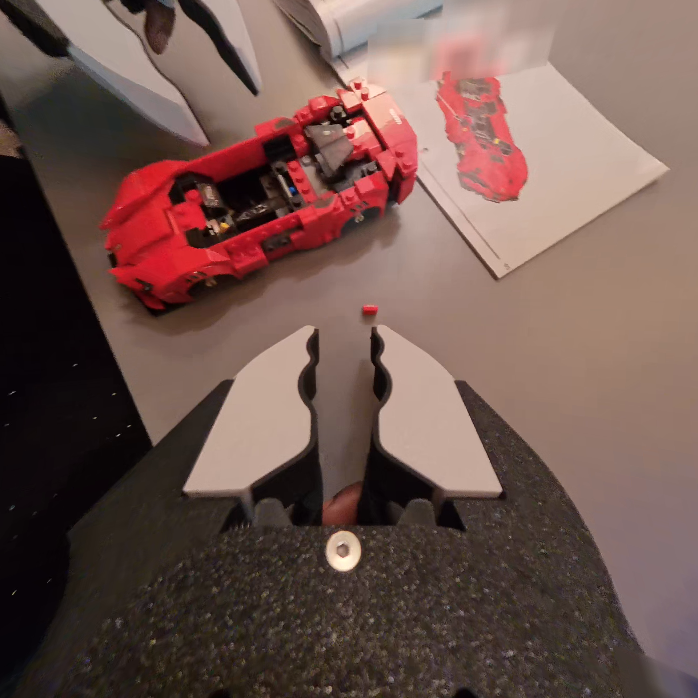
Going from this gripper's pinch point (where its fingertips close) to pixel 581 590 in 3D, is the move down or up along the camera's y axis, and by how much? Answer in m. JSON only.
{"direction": "down", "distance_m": 0.049}

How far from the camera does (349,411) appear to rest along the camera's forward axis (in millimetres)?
152

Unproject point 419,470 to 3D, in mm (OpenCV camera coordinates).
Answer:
(16, 28, 68)

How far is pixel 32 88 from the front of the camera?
193 millimetres

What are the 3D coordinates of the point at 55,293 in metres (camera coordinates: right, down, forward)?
(-0.165, -0.031, 0.165)

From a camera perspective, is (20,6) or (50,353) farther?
(50,353)

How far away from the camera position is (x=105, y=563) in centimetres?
5.1

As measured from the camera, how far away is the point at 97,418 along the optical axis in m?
0.15

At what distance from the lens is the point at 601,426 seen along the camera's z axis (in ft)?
0.49

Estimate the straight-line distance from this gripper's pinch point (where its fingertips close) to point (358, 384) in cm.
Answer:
3.0

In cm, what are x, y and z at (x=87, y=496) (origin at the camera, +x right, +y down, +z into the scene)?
(-13.1, 7.4, 14.7)

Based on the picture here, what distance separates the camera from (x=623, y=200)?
0.580ft

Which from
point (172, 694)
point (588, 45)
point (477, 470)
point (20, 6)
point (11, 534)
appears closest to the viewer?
point (172, 694)

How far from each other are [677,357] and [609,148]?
5.27 inches

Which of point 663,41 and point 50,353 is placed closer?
point 50,353

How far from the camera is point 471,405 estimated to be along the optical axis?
8.6cm

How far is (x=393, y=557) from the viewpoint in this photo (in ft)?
0.16

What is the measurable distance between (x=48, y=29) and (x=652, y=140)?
31.8 cm

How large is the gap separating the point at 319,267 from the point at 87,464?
6.19 inches

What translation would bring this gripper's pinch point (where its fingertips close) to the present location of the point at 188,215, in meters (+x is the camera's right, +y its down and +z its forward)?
(-0.080, -0.059, 0.005)

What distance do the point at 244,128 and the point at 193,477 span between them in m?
0.21

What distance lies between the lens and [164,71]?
0.643 feet

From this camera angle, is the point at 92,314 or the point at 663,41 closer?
the point at 92,314

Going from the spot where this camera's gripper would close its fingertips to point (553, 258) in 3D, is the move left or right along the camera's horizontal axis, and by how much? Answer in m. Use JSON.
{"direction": "right", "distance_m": 0.120}

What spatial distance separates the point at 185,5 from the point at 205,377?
18.1 centimetres

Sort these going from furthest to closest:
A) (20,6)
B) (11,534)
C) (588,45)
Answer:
1. (588,45)
2. (11,534)
3. (20,6)

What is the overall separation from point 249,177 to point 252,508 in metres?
0.18
